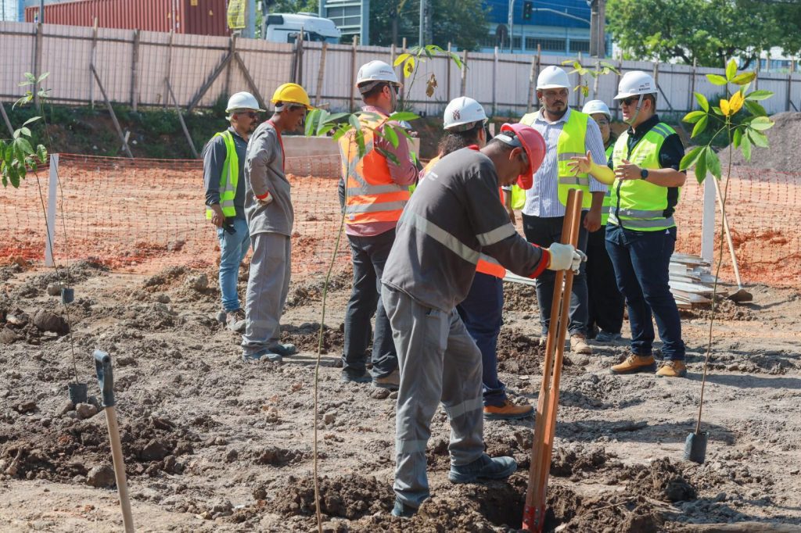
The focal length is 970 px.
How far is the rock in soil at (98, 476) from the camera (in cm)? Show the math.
Endpoints: (86, 476), (114, 476)
Physical size: about 13.9 cm
Size in pixels = 114 - 86 = 28 px
Distance = focal length * physical size / size in pixels = 970 * 13.9 / 28 = 481.5 cm
